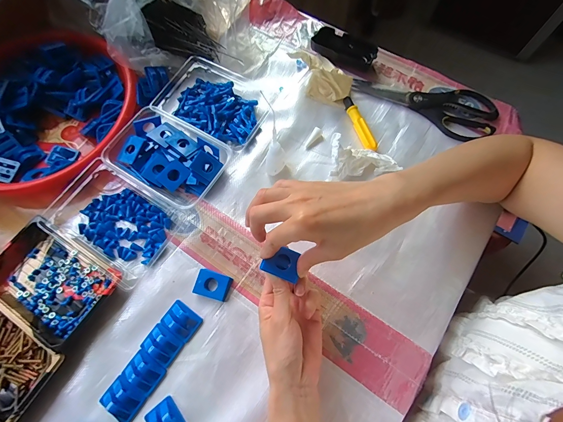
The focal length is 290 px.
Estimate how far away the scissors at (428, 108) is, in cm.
45.5
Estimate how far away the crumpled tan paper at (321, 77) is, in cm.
45.5
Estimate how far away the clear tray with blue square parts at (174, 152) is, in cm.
41.8
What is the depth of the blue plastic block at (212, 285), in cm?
37.5
